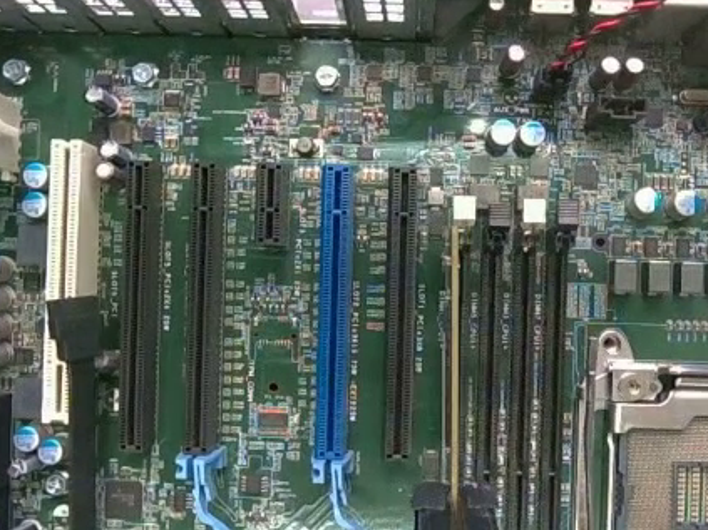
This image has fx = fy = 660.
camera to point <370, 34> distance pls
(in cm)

21.1 centimetres

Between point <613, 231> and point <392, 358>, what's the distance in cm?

8.1 centimetres

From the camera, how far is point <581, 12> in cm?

20.1 centimetres

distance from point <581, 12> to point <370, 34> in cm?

6.6 centimetres

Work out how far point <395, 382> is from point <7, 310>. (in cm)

12.7 centimetres

